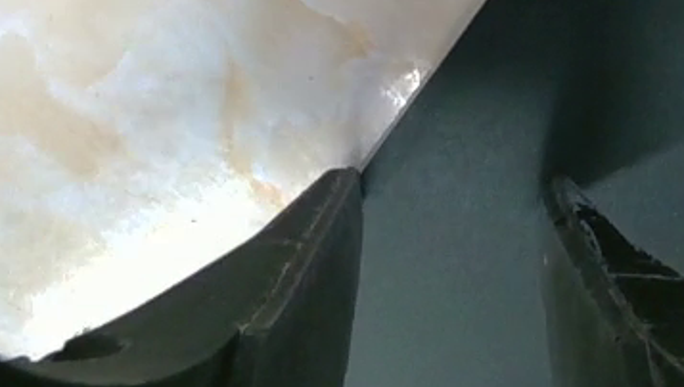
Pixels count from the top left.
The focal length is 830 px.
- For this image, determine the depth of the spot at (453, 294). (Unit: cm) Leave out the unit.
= 17.0
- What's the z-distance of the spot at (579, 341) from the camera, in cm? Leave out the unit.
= 10.0
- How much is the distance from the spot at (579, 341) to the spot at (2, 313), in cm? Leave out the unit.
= 13.9
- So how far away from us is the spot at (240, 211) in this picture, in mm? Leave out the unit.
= 165
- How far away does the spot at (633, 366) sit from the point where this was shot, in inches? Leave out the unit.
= 2.8
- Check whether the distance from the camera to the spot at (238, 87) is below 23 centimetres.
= yep
